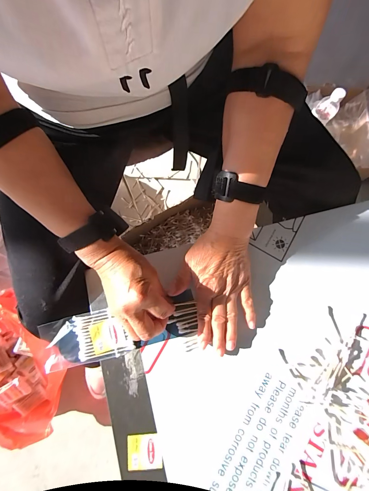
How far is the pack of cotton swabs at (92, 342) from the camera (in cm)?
34.1
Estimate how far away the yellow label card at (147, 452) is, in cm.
32.3
